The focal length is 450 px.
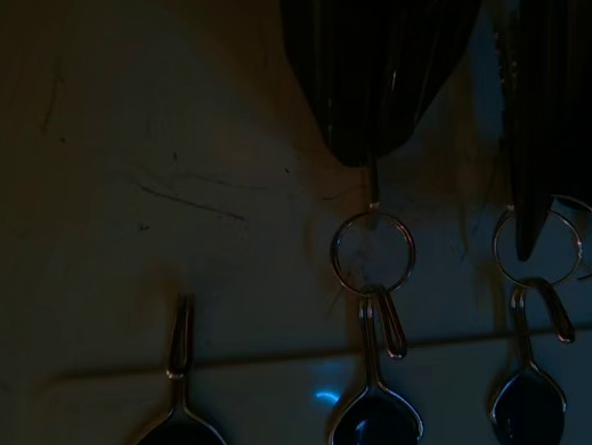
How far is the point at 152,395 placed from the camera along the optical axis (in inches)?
3.79

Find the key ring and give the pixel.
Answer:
[372,252]

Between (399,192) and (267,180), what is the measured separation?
0.110ft

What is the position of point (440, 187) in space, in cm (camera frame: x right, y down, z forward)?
(3.8, -0.9, 11.6)

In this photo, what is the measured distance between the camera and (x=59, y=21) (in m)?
0.100

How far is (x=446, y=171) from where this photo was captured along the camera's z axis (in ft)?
0.382

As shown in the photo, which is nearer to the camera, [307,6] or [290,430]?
[307,6]

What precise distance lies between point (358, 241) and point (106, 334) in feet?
0.195

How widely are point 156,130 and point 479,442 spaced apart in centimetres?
10.8

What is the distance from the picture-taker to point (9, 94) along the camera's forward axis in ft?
0.320

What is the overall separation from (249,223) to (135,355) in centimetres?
3.7

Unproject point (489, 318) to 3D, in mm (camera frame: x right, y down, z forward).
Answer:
(51, 25, 116)

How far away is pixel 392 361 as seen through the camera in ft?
0.355

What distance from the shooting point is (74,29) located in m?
0.100

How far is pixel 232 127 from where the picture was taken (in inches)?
4.16

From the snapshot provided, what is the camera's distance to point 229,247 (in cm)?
10.4

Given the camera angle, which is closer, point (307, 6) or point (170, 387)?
point (307, 6)

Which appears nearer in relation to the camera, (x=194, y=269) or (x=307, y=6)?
(x=307, y=6)
